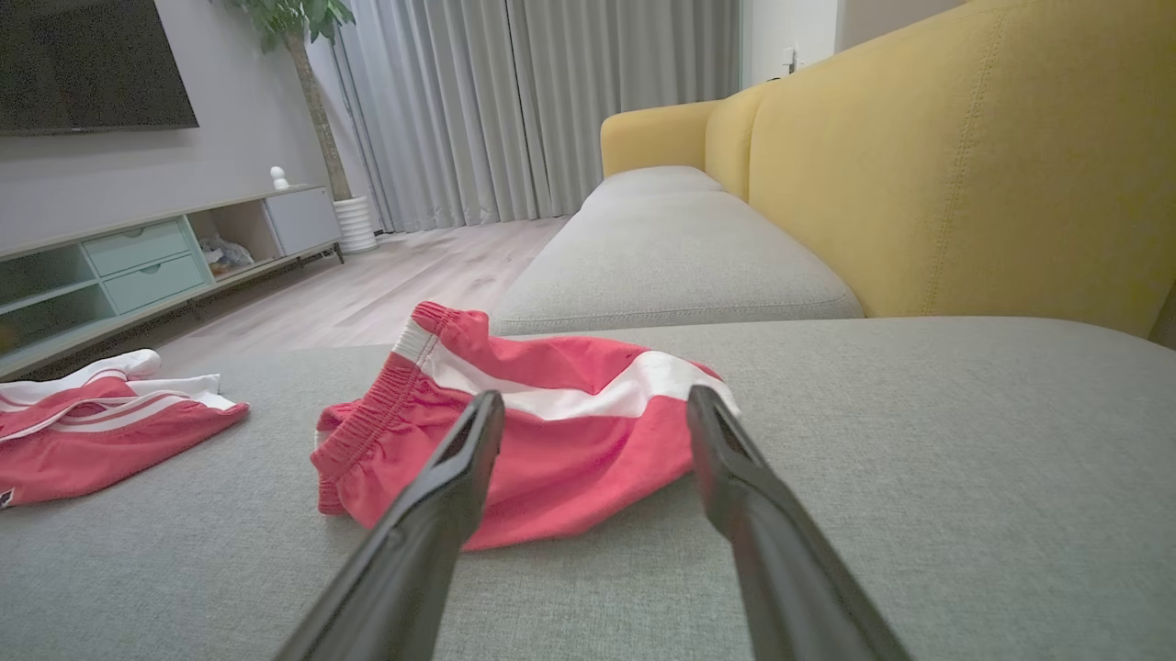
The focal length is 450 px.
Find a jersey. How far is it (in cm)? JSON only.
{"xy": [91, 442], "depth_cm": 32.8}
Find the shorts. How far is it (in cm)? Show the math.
Position in the image: (569, 459)
Edge pixels: (500, 546), (545, 338)
Size in pixels = sqrt((545 - 500)**2 + (546 - 338)**2) = 213 px
Actual size ~ 12.0 cm
Depth = focal length * actual size / size in pixels = 450 * 12.0 / 213 = 25.4 cm
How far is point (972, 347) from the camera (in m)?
0.37
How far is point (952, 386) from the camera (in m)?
0.32
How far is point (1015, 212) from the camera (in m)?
0.48
